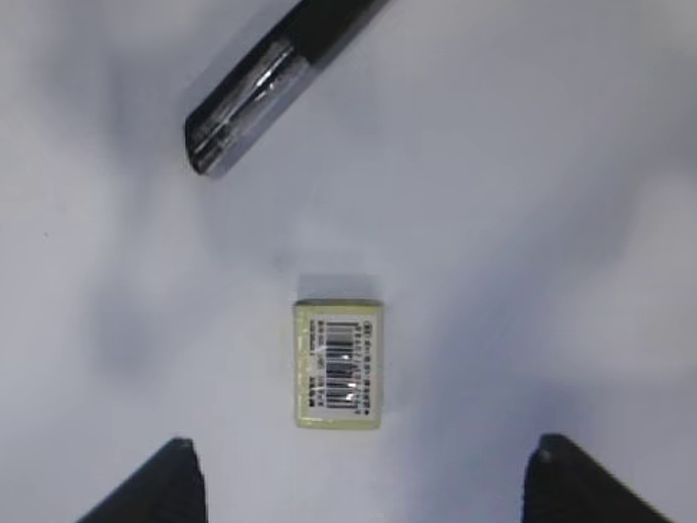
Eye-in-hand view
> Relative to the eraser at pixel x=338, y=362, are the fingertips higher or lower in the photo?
Lower.
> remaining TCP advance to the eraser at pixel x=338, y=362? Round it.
5 centimeters.
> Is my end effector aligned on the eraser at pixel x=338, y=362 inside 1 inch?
Yes.
